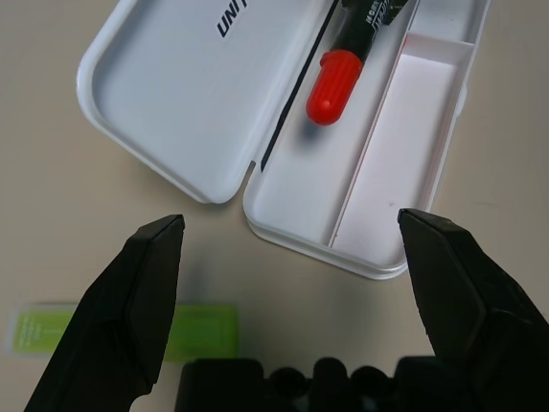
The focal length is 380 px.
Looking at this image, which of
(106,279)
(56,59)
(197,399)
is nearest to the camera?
(197,399)

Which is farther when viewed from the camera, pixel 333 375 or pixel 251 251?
pixel 251 251

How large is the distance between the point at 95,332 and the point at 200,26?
5.46 inches

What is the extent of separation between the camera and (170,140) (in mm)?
158

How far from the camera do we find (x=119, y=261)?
0.297 ft

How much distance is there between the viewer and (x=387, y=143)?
0.205m

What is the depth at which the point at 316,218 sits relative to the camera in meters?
0.192

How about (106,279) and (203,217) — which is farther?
(203,217)

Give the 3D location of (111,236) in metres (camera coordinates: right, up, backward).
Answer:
(-0.085, -0.016, -0.196)

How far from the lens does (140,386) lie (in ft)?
0.280

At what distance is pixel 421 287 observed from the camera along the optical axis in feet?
0.355

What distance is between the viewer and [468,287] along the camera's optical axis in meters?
0.083

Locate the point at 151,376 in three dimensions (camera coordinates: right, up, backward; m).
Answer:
(-0.029, -0.040, -0.087)

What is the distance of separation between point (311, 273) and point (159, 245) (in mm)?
99

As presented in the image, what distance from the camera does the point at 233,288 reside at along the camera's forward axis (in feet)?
0.599

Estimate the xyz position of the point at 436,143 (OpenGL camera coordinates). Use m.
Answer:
(0.086, 0.033, -0.204)

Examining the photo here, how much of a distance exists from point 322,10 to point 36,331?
0.757 feet

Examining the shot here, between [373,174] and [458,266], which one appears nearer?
[458,266]

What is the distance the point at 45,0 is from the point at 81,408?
0.290 m

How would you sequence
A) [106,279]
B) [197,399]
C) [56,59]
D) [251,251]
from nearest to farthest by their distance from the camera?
[197,399] < [106,279] < [251,251] < [56,59]

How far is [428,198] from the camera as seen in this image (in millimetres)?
187

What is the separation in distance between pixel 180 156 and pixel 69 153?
0.307 feet

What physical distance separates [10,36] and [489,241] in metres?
0.316
